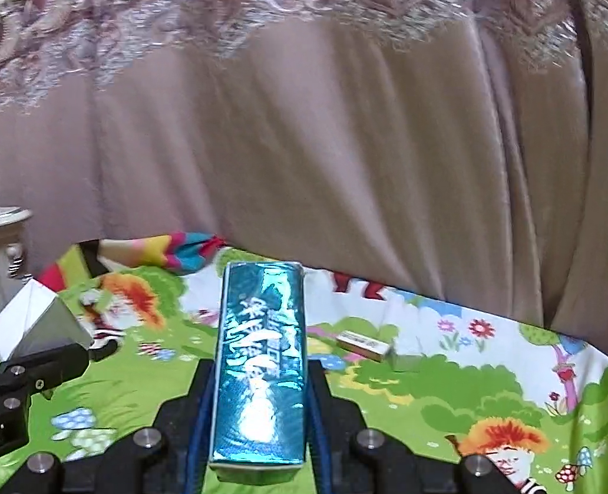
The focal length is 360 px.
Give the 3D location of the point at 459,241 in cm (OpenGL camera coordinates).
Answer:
(24.5, 1.2, -53.1)

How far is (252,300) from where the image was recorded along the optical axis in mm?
109

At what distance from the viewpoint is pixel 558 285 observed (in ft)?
1.549

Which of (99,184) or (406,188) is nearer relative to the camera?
(406,188)

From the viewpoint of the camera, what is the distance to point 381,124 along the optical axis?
511 millimetres

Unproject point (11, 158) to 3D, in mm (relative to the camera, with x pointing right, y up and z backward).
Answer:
(-772, 263, -718)

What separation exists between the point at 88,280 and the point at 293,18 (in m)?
0.534

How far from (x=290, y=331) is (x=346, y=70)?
49.8cm

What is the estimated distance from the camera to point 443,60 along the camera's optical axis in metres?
0.418

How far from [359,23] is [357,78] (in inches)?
3.46

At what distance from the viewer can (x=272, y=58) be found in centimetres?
51.8

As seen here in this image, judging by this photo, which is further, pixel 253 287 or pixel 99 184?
pixel 99 184

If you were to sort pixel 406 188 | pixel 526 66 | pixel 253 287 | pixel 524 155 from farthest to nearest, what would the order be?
pixel 406 188 → pixel 524 155 → pixel 526 66 → pixel 253 287

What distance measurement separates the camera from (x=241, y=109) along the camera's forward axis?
1.892 feet

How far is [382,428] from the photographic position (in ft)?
1.215

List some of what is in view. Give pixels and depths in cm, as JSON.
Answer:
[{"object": "teal box", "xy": [260, 374], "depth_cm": 9.5}]

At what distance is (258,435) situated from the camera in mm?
85

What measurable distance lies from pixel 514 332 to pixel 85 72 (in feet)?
3.340
